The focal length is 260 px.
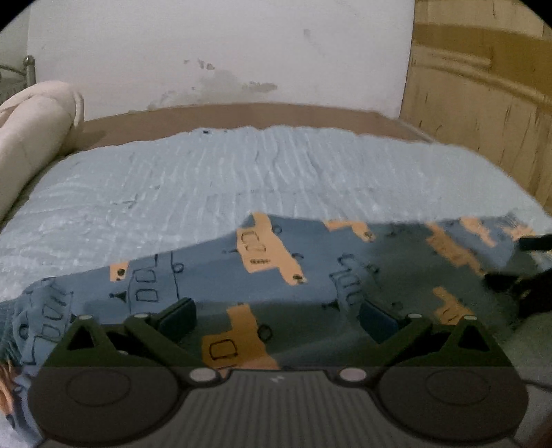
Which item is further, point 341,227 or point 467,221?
point 467,221

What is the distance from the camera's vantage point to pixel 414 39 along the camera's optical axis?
92.5 centimetres

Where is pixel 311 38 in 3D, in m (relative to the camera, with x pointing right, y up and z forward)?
(0.161, 1.006, 0.980)

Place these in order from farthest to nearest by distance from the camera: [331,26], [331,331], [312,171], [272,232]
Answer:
[331,26], [312,171], [272,232], [331,331]

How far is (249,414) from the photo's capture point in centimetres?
4.4

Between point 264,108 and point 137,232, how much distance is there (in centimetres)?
101.4

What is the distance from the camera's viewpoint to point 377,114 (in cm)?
116.5

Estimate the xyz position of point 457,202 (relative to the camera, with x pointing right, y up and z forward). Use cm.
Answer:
(29.5, 6.1, 34.4)

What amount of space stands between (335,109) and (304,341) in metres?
1.277

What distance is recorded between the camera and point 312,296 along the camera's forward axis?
0.180 metres

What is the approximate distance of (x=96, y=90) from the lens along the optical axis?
37.89 inches

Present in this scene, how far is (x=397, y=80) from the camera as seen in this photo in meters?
1.130

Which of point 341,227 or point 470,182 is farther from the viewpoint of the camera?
point 470,182

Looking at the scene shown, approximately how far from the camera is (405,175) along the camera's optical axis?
38.4cm

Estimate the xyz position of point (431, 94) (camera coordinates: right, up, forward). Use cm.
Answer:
(75.3, 71.2, 94.4)

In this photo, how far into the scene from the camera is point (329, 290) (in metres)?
0.183

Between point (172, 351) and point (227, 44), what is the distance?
1.352 metres

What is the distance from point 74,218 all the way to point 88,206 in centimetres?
3.1

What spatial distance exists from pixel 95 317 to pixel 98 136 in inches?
37.90

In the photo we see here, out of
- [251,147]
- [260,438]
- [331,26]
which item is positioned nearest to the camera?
[260,438]

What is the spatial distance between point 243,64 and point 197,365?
4.411 ft

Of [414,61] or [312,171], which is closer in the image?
[312,171]

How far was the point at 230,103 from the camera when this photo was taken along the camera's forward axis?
1129 mm
